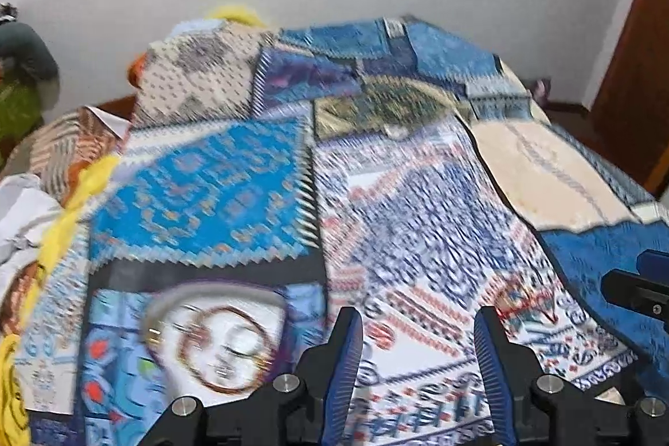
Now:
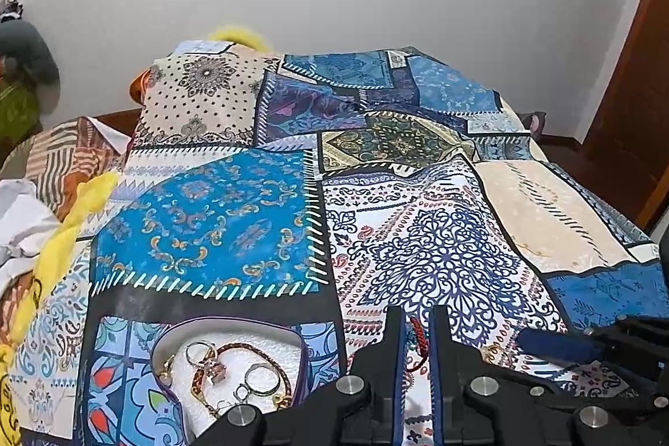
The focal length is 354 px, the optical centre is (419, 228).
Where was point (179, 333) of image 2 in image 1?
[169, 301]
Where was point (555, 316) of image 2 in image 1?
[549, 271]
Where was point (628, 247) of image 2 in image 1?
[630, 206]
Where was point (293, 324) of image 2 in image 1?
[279, 286]
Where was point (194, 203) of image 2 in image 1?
[187, 175]
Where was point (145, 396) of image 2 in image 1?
[137, 364]
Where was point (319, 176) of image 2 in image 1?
[312, 142]
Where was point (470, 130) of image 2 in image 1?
[469, 93]
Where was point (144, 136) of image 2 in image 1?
[142, 118]
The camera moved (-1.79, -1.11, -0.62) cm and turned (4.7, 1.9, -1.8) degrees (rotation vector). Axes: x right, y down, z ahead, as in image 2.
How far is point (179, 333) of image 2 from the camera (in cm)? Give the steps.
Match in image 1: (169, 301)
Lens distortion: too large to triangulate
Estimated depth ≈ 17.9 cm
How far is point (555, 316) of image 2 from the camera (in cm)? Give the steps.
Match in image 1: (549, 271)
Lens distortion: too large to triangulate
Estimated depth ≈ 24.1 cm
